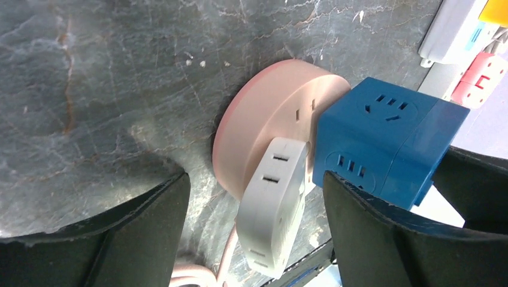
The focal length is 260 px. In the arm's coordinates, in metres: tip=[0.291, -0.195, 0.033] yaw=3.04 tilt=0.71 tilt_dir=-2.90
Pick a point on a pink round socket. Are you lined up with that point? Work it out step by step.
Pink round socket: at (281, 101)
Going straight down, the gripper lands at: (254, 176)
Offset right in the image ≈ 0.013 m
Offset up in the image ≈ 0.046 m
Image right, in the arm's axes = (cos(yaw), sin(yaw)) = (cos(3.04), sin(3.04)) = (-0.995, 0.101)
Image up, in the arm's axes = (-sin(yaw), cos(yaw)) = (-0.101, -0.995)
Move = offset right × image right + offset up × image up = 0.013 × (-0.995, 0.101) + 0.046 × (-0.101, -0.995) = (-0.018, -0.044) m
New position = tip + move = (0.291, -0.195) + (-0.018, -0.044) = (0.273, -0.239) m
Distance to move = √((-0.018)² + (-0.044)²) = 0.048 m
Lined up (within 0.02 m)? 0.048 ≥ 0.02, so no
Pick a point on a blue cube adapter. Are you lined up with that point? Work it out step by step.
Blue cube adapter: at (389, 127)
Going straight down, the gripper lands at: (254, 176)
Offset right in the image ≈ 0.055 m
Offset up in the image ≈ 0.033 m
Image right, in the arm's axes = (cos(yaw), sin(yaw)) = (cos(3.04), sin(3.04)) = (-0.995, 0.101)
Image up, in the arm's axes = (-sin(yaw), cos(yaw)) = (-0.101, -0.995)
Move = offset right × image right + offset up × image up = 0.055 × (-0.995, 0.101) + 0.033 × (-0.101, -0.995) = (-0.058, -0.027) m
New position = tip + move = (0.291, -0.195) + (-0.058, -0.027) = (0.233, -0.222) m
Distance to move = √((-0.058)² + (-0.027)²) = 0.064 m
Lined up (within 0.02 m)? 0.064 ≥ 0.02, so no
